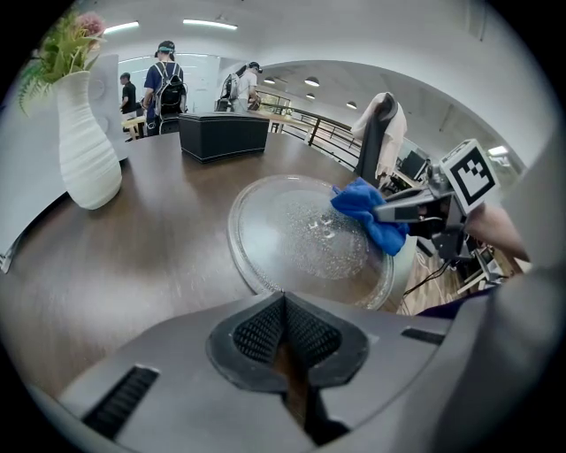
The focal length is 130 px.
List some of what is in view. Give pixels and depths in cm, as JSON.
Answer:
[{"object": "cloth", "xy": [368, 208], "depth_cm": 20.1}, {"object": "plate", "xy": [292, 238], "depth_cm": 16.4}]

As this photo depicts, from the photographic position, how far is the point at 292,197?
22.2 cm

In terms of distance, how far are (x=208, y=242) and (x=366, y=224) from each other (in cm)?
23.3

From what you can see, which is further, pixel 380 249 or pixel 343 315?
pixel 380 249

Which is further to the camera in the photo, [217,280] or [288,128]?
[288,128]

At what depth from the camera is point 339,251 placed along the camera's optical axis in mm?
167

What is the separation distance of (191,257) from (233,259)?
4.4 cm

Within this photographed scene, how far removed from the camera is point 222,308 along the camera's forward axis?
76mm

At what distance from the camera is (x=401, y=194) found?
0.193 m

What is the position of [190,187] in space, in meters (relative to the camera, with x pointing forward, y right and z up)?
(0.191, -0.150, 0.065)

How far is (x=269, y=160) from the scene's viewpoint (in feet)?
1.095

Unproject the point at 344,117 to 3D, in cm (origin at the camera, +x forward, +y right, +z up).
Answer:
(347.9, 208.7, 364.2)

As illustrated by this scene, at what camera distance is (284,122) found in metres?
1.799

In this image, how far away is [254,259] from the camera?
13.3 centimetres

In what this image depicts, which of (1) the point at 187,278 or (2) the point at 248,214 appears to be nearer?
(1) the point at 187,278

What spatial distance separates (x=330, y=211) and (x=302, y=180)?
0.093m

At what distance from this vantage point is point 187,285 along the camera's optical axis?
0.334 ft

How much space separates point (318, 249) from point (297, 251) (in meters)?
0.029
